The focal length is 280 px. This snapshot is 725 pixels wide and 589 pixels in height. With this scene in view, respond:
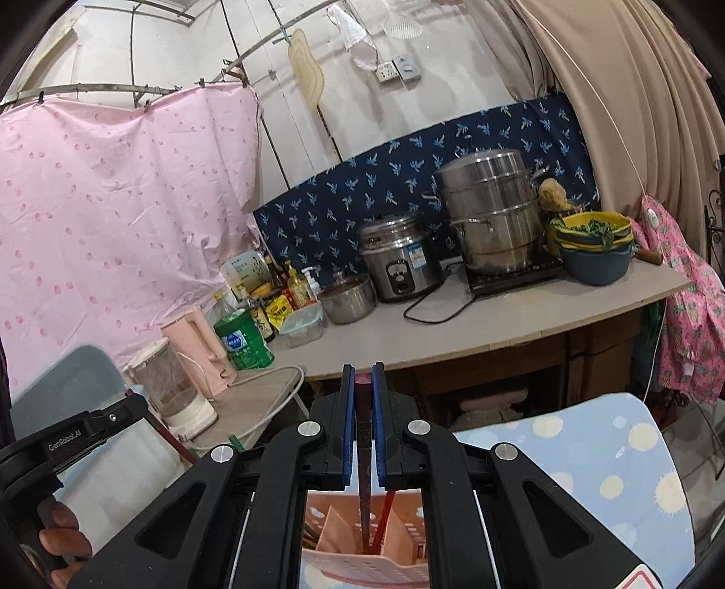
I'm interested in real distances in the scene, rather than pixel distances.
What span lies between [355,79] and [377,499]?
1355 mm

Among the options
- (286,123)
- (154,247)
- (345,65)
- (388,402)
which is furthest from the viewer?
(286,123)

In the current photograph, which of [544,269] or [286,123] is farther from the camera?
[286,123]

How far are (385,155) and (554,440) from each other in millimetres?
1016

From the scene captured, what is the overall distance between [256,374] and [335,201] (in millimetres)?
731

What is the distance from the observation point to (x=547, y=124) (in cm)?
68.8

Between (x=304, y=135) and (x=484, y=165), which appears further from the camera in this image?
(x=304, y=135)

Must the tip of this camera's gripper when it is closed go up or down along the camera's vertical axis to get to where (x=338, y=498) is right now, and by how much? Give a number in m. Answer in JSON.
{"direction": "down", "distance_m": 0.147}

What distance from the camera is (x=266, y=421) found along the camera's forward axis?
50.2 centimetres

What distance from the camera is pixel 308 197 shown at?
3.620 ft

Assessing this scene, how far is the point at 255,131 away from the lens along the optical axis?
108.3 centimetres

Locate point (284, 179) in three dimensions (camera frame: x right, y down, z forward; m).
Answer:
(-0.374, -0.588, 1.194)

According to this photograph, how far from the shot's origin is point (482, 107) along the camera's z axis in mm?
862

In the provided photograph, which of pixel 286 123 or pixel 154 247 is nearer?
pixel 154 247

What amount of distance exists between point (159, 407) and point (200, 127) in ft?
3.415

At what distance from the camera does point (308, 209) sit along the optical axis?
3.715 ft

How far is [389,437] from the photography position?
0.076 m

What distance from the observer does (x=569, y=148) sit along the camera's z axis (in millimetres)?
675

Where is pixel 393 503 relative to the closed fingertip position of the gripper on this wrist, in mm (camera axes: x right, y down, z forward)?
(25, 139, 73)

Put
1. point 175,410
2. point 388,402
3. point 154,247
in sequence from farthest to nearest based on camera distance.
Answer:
point 154,247 > point 175,410 > point 388,402

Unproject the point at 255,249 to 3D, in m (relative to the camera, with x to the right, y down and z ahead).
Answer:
(-0.512, -0.258, 1.243)

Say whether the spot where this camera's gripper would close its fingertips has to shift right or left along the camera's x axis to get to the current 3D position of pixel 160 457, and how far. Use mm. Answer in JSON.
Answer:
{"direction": "left", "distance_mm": 364}

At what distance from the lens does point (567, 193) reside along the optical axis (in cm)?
74.1

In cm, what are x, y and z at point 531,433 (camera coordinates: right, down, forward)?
(24.6, 18.9, 32.8)

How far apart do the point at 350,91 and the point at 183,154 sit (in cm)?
73.9

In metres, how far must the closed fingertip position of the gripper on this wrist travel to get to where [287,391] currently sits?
0.537

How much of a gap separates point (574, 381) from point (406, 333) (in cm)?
54.7
